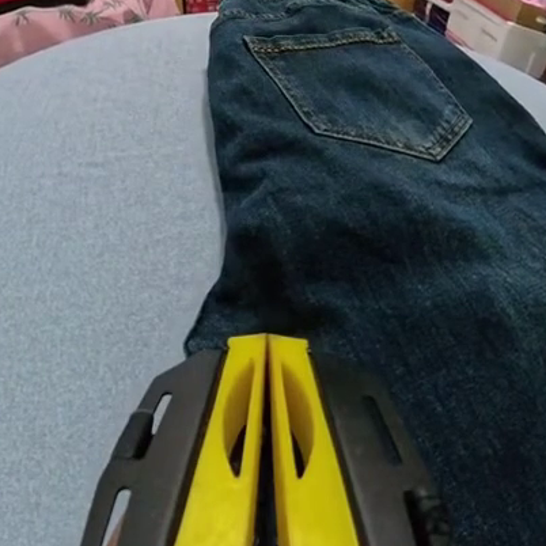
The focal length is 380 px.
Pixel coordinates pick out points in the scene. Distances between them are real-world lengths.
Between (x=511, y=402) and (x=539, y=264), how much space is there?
0.112 m

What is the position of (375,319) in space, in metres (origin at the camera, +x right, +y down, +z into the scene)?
(0.065, 0.028, 0.237)

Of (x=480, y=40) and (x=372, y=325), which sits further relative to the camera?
(x=480, y=40)

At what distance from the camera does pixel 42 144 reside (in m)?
0.333

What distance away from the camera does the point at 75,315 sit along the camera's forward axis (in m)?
0.225

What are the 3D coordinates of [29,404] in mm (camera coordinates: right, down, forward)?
(-145, 71, 189)

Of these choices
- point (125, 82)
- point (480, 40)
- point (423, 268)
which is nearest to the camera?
point (423, 268)

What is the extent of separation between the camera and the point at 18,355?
0.207 m

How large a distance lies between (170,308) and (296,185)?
124 mm

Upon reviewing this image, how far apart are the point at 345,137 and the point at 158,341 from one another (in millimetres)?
230

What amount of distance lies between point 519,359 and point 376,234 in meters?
0.126

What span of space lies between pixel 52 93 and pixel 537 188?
53.9 cm

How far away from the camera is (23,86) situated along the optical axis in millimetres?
415

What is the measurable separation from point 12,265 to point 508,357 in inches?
13.87

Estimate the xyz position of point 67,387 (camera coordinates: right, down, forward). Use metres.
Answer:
(-0.121, 0.063, 0.197)

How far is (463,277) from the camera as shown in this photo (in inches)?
9.32

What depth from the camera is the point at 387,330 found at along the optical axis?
9.19 inches

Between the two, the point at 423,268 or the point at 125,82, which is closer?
the point at 423,268

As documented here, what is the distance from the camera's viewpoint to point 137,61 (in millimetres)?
435

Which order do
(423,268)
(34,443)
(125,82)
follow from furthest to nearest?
(125,82) → (423,268) → (34,443)

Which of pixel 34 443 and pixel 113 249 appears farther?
pixel 113 249

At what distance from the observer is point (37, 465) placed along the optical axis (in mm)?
169

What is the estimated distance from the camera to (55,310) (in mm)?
227
